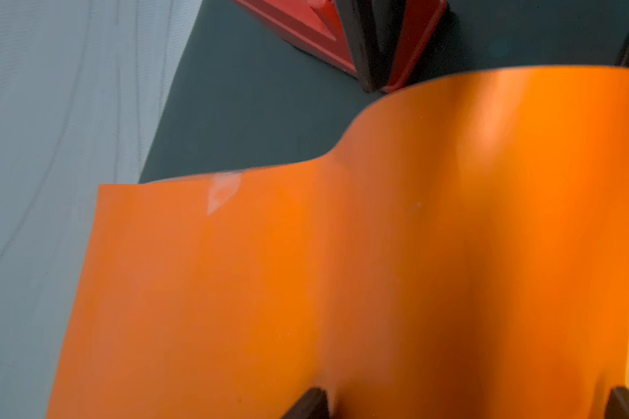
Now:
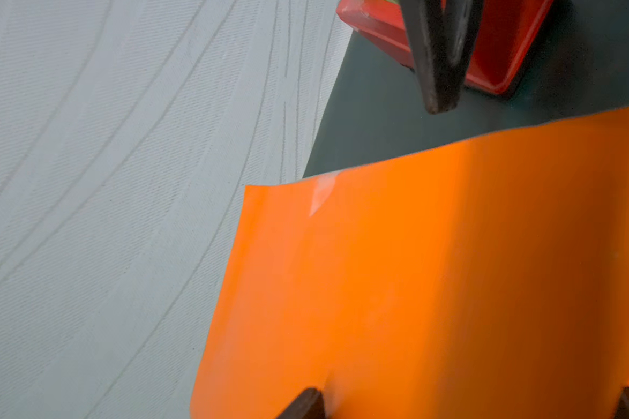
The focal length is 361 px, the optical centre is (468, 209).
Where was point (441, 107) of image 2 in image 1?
moved
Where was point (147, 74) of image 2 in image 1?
out of view
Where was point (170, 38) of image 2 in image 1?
out of view
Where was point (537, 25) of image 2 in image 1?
[426, 34]
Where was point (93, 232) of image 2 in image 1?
out of view
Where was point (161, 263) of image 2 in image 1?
out of view
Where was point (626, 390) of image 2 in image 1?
on the gripper
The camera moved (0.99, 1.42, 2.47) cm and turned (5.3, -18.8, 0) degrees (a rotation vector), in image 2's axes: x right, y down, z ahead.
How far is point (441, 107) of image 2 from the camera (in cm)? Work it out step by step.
In image 1: it moved, so can't triangulate
Depth by eye ~ 10.7 cm
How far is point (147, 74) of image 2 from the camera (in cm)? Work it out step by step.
In image 1: out of view, so can't triangulate
Depth by eye ~ 34.7 cm
